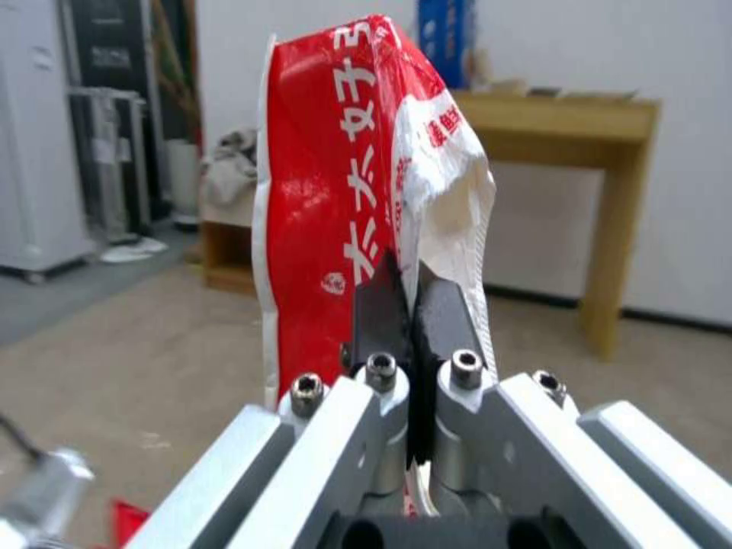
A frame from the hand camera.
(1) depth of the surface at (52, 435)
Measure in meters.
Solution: I'd say 1.113 meters.
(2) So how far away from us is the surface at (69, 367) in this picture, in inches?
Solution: Roughly 55.3 inches.
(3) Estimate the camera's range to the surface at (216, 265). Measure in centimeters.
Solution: Around 200.6 centimeters.
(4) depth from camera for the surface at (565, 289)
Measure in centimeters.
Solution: That's 196.8 centimeters.
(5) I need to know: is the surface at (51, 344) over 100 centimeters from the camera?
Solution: Yes.
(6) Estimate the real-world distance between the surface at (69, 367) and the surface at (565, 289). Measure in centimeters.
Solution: The distance is about 227.1 centimeters.
